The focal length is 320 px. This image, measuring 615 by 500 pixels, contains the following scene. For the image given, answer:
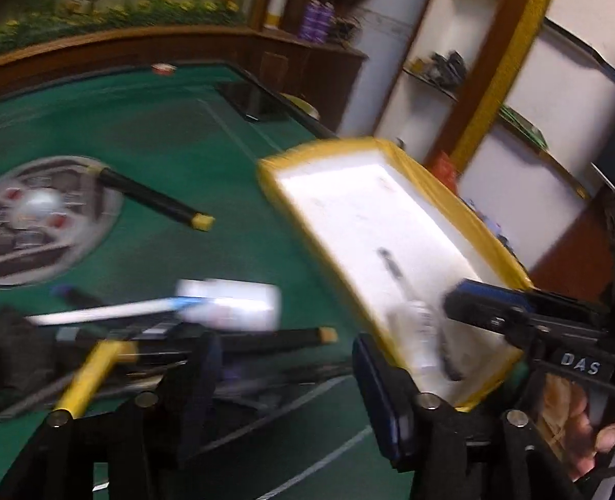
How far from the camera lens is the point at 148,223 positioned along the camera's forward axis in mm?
261

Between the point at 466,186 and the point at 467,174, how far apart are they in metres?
0.052

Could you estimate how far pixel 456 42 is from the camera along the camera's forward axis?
1.004m

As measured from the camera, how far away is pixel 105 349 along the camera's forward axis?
0.476 ft

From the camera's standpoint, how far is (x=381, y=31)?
132.2cm

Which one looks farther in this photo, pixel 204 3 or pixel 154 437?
pixel 204 3

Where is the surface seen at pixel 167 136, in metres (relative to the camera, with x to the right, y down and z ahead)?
(-0.181, -0.150, 0.366)

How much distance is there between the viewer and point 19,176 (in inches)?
9.61

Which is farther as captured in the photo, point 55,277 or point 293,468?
point 55,277

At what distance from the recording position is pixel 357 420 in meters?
0.198

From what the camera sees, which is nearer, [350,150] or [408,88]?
[350,150]

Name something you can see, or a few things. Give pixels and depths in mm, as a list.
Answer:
- white bottle [234, 302]: 199 mm

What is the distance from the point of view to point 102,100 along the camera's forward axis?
0.398m

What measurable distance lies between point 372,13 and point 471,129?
34.01 inches

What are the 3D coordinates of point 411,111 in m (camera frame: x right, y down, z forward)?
(0.487, -0.639, 1.304)

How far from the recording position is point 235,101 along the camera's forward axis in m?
0.472

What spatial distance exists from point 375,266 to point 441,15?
1.260m

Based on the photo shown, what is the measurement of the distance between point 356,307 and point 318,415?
0.086m
